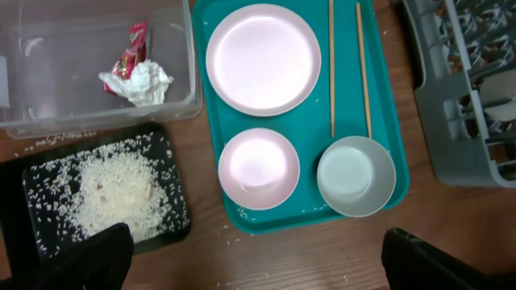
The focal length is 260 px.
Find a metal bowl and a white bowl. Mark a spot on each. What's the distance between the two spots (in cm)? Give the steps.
Metal bowl: pixel (355, 175), depth ≈ 43.2 cm
White bowl: pixel (258, 167), depth ≈ 41.8 cm
Offset in the image plane ≈ 16.1 cm
Depth offset = 43.2 - 41.8 = 1.4 cm
Distance = √(offset in the image plane² + depth offset²) = √(16.1² + 1.4²) = 16.2 cm
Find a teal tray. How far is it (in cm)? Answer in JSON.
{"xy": [310, 141], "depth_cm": 43.8}
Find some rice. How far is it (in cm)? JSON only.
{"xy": [113, 189], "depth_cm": 42.3}
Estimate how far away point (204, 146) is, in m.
0.435
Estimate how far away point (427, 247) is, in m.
0.075
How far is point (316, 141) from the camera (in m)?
0.438
